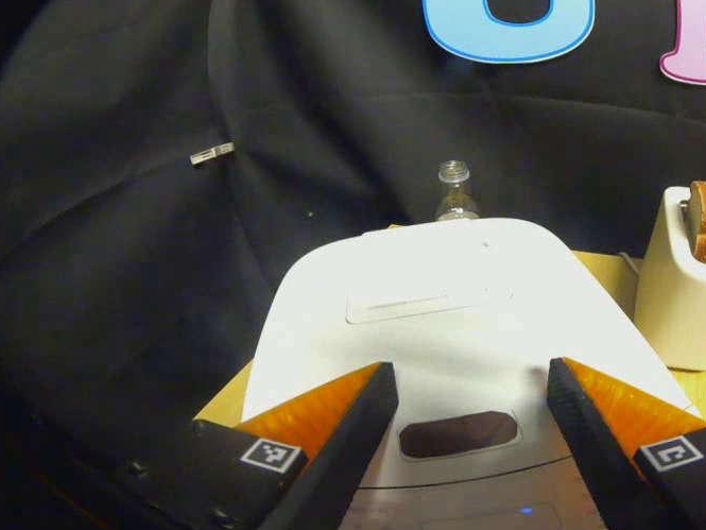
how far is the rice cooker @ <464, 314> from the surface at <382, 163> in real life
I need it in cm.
49.3
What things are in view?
White appliance, clear bottle, toaster-like object, dark cloth, colourful cut-outs, gripper fingers
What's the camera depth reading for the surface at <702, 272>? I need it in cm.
17.4
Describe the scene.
A gripper with black and orange fingers reaches over a large white appliance with a rounded lid. Behind it are a clear glass or plastic bottle and a dark cloth backdrop with colourful cut-out shapes. A white toaster-like object with something brown in it stands at the right.
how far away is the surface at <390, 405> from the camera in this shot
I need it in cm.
14.3
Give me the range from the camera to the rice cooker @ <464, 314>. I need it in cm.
19.0
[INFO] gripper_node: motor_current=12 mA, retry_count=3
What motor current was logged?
The logged motor current was 12 mA.
